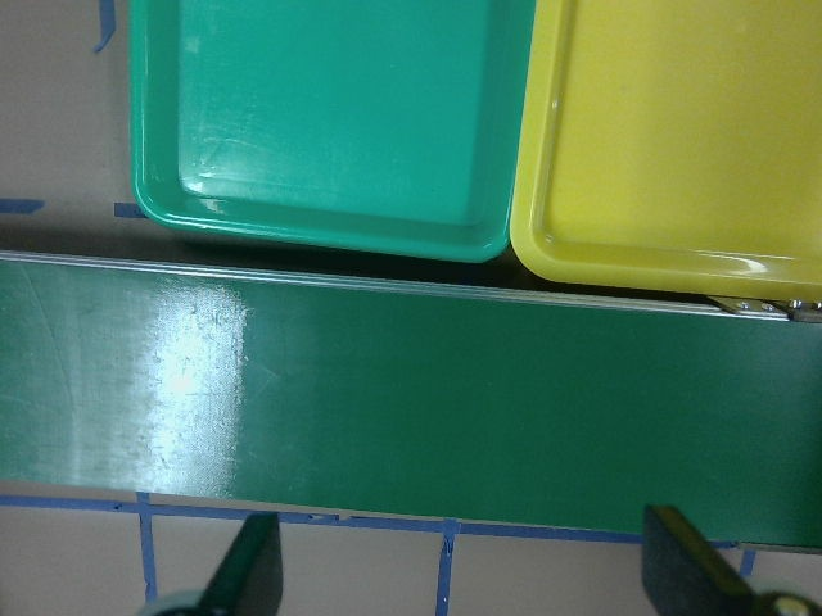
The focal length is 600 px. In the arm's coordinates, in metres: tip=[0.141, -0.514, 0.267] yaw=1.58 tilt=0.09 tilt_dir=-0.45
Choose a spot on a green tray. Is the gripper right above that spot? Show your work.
Green tray: pixel (324, 122)
Going straight down, the gripper lands at: (447, 339)
Error right in the image ≈ -0.079 m
Error up in the image ≈ 0.133 m
Image right, in the arm's axes = (cos(yaw), sin(yaw)) = (cos(1.58), sin(1.58)) = (-0.009, 1.000)
Image up, in the arm's axes = (-sin(yaw), cos(yaw)) = (-1.000, -0.009)
Move = error right × image right + error up × image up = -0.079 × (-0.009, 1.000) + 0.133 × (-1.000, -0.009) = (-0.132, -0.080) m
New position = tip + move = (0.141, -0.514) + (-0.132, -0.080) = (0.009, -0.594) m
Distance to move = √((-0.132)² + (-0.080)²) = 0.154 m
Lined up (within 0.02 m)? 0.154 ≥ 0.02, so no
